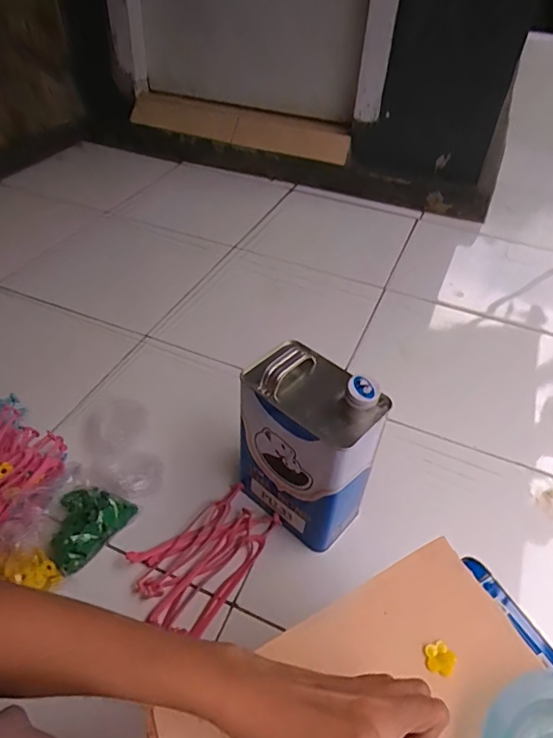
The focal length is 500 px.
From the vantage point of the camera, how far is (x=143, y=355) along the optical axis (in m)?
0.933

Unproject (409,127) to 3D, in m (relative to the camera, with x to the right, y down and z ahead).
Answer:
(0.356, -0.649, 1.333)

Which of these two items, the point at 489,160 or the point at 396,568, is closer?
the point at 396,568

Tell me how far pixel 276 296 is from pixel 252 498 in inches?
21.37

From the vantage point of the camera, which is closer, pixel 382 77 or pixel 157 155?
pixel 382 77

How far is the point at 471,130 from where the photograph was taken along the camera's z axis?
1.283m

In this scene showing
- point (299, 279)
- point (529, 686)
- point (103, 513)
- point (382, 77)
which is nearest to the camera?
point (529, 686)

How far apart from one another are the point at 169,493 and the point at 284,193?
91.7 centimetres

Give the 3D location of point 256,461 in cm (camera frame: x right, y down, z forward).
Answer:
(-2.6, 12.3, 66.0)

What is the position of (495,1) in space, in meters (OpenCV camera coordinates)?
(0.506, -0.851, 1.149)

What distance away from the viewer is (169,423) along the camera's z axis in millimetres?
805

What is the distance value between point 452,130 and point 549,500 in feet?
3.321

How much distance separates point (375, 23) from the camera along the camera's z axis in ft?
3.783

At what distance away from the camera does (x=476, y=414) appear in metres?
1.158

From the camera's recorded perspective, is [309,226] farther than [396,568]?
Yes

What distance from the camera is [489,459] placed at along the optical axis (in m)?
0.840

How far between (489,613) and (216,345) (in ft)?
2.801

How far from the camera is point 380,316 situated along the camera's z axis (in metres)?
1.087

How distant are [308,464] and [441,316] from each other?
99.9cm

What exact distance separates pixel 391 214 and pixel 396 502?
80.9 centimetres

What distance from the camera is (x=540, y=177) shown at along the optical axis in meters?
1.451

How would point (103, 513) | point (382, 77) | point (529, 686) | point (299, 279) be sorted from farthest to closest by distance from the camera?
point (382, 77) → point (299, 279) → point (103, 513) → point (529, 686)

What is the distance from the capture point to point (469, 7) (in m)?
1.157
